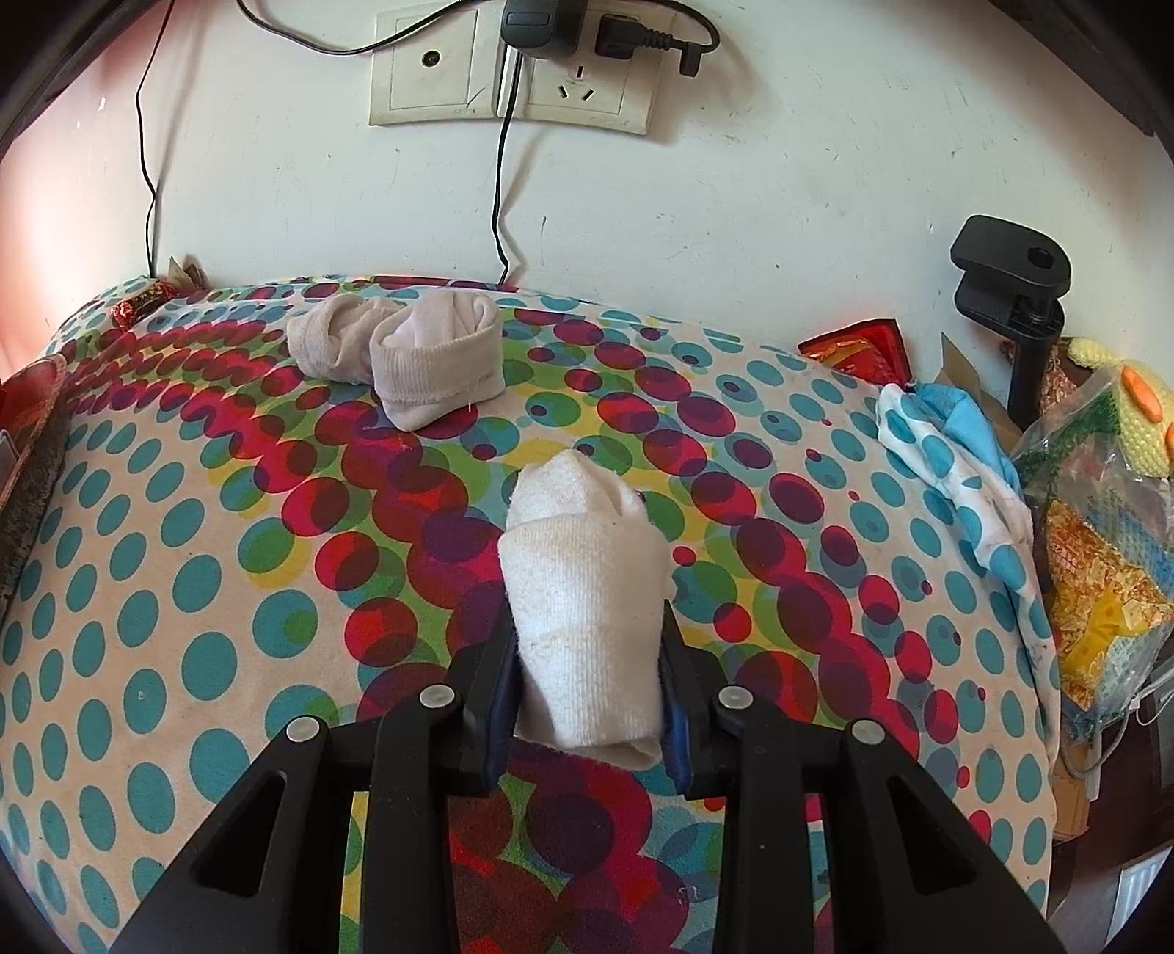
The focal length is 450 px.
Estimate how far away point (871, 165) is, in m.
0.17
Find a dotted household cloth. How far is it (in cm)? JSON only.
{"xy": [246, 558], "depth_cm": 12.8}
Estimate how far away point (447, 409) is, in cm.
17.6
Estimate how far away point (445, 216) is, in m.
0.24
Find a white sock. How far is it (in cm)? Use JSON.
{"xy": [585, 561], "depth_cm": 9.2}
